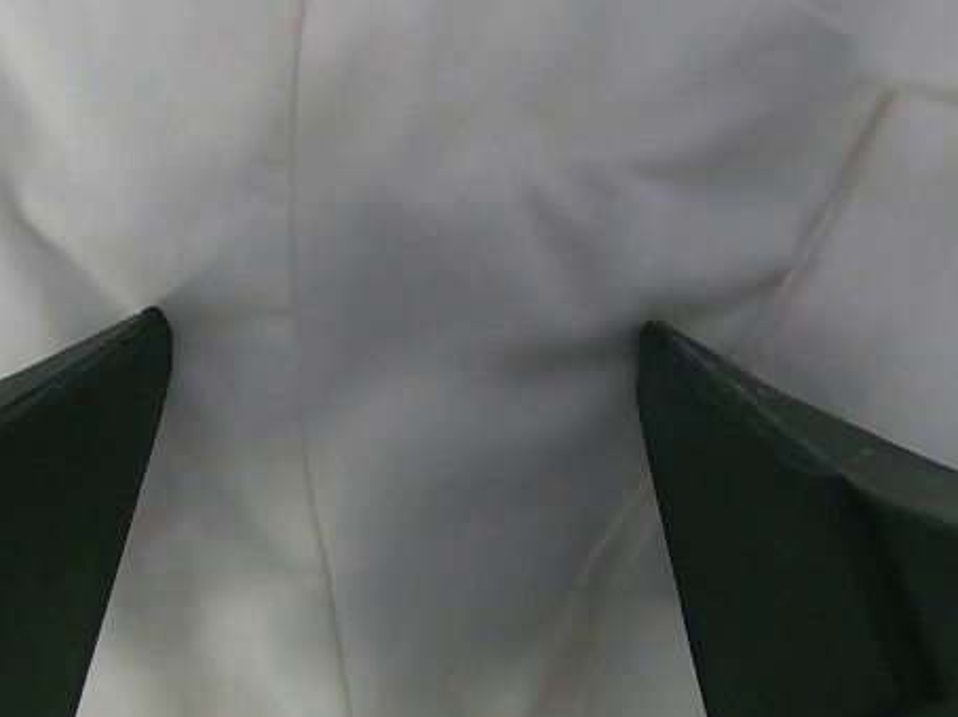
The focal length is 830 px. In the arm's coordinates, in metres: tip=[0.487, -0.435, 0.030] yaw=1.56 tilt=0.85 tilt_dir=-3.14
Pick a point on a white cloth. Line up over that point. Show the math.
White cloth: pixel (420, 57)
Going straight down, the gripper lands at: (402, 335)
Gap right in the picture ~ 0.002 m
Gap up in the picture ~ 0.051 m
Picture right, in the arm's axes = (cos(yaw), sin(yaw)) = (cos(1.56), sin(1.56)) = (0.011, 1.000)
Picture up, in the arm's axes = (-sin(yaw), cos(yaw)) = (-1.000, 0.011)
Move = gap right * picture right + gap up * picture up = 0.002 * (0.011, 1.000) + 0.051 * (-1.000, 0.011) = (-0.051, 0.003) m
Goal = tip + move = (0.487, -0.435) + (-0.051, 0.003) = (0.436, -0.432) m
Distance to move = sqrt((-0.051)**2 + 0.003**2) = 0.051 m
Lined up already (within 0.02 m)? 0.051 >= 0.02, so no
